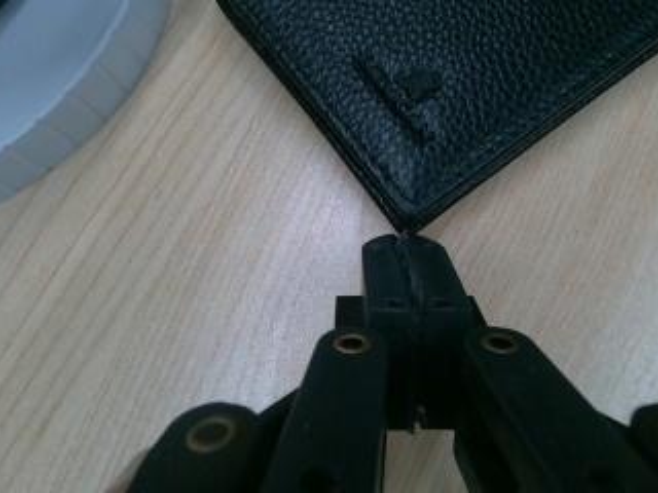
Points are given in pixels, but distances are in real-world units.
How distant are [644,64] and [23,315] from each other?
18.0cm

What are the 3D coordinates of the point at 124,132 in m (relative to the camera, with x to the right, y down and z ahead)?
(-0.057, -0.032, 0.128)

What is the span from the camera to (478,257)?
0.112 metres

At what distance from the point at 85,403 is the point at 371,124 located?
0.323 ft

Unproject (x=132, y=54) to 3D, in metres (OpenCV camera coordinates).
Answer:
(-0.055, -0.054, 0.127)

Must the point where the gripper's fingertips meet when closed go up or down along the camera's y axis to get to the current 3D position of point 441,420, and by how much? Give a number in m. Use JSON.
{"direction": "down", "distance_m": 0.023}

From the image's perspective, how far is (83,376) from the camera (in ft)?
0.379

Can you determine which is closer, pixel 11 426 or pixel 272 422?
pixel 272 422

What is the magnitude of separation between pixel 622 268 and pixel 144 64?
0.464ft

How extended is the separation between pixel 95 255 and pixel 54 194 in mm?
22

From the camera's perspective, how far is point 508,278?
110 millimetres

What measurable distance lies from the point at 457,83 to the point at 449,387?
0.229ft

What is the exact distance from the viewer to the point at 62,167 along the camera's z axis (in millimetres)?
128

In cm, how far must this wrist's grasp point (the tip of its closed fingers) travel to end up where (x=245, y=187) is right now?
4.6

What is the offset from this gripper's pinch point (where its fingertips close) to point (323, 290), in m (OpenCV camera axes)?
(-0.017, 0.004, 0.001)

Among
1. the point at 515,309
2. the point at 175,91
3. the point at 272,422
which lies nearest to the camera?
the point at 272,422

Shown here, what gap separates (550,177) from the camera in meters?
0.114

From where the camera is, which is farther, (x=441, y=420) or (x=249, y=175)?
(x=249, y=175)

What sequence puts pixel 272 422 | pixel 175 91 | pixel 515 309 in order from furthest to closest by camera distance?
pixel 175 91 > pixel 515 309 > pixel 272 422

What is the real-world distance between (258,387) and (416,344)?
5.1 centimetres

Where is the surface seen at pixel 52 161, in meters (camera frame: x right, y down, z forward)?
(-0.076, -0.023, 0.126)

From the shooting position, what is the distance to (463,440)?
0.072 meters

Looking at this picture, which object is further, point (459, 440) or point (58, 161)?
point (58, 161)

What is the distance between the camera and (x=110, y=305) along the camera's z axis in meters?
0.119

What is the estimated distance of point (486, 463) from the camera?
0.066 m

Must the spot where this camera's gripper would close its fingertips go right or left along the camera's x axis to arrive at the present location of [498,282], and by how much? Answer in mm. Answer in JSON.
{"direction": "right", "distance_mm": 27}

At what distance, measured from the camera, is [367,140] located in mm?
103
